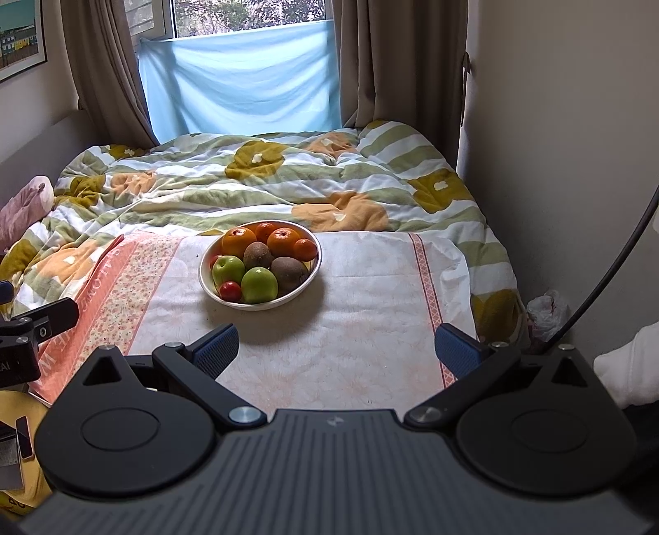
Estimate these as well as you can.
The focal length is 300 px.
[request] What is the depth value of point (309, 178)?
A) 967.7 centimeters
B) 103.2 centimeters
C) 459.0 centimeters
D) 217.7 centimeters
[reply] B
[request] Estimate how far point (499, 304) lies from point (105, 303) in the physical scene.
A) 38.7 centimeters
B) 84.0 centimeters
C) 17.8 centimeters
D) 182.5 centimeters
[reply] B
[request] Which is the more faraway one, point (105, 303) or point (346, 161)?
A) point (346, 161)
B) point (105, 303)
[reply] A
[request] Which is the far one, point (143, 110) or point (363, 189)?
A) point (143, 110)
B) point (363, 189)
[reply] A
[request] How far away from the viewer does point (499, 304) sit?
A) 64.5 centimeters
B) 42.9 centimeters
C) 146.0 centimeters
D) 97.0 centimeters
[reply] A
